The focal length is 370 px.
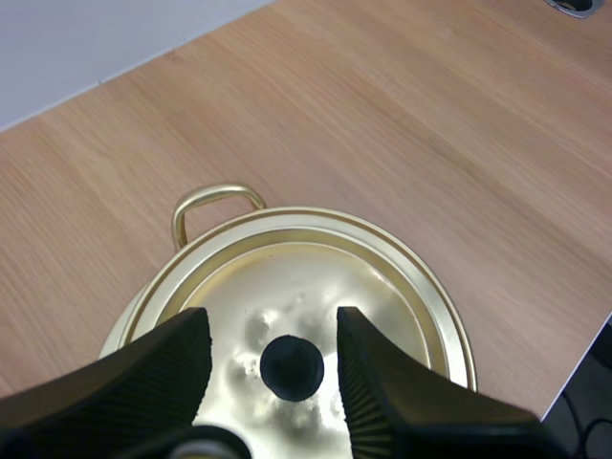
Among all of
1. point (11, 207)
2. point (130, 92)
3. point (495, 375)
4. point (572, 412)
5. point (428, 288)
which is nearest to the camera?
point (428, 288)

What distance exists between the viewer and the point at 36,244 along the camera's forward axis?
0.897 ft

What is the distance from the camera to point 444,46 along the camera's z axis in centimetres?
41.1

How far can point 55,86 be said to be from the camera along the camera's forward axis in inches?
12.77

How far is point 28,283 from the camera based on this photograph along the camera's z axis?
0.853 feet

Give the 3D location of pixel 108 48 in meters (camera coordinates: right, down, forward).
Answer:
(-0.185, -0.163, 0.333)

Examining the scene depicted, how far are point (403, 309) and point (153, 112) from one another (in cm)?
28.1

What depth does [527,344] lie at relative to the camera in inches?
10.44

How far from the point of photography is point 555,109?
1.240ft

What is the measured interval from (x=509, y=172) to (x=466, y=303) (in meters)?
0.138

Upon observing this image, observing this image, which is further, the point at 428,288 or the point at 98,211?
the point at 98,211

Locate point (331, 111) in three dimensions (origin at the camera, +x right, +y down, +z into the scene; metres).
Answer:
(0.018, -0.112, 0.354)

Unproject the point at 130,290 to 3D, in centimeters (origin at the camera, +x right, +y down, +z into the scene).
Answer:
(-13.0, 4.4, 26.3)

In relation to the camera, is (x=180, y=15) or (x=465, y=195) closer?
(x=465, y=195)

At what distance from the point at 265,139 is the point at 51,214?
0.594ft

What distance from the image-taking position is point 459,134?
1.156ft

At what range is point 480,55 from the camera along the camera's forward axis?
1.336 ft

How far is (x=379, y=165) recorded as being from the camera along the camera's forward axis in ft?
1.077

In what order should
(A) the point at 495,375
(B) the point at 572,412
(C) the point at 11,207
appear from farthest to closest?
(B) the point at 572,412
(C) the point at 11,207
(A) the point at 495,375

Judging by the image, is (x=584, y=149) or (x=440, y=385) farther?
(x=584, y=149)

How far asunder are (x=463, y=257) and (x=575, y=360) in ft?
0.340

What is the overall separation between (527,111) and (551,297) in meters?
0.198

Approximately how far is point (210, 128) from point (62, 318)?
0.190m
